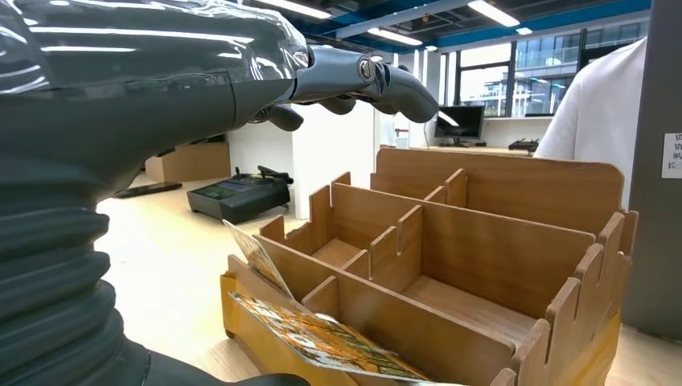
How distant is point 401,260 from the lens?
23.5 centimetres

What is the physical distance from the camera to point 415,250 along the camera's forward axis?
9.54 inches
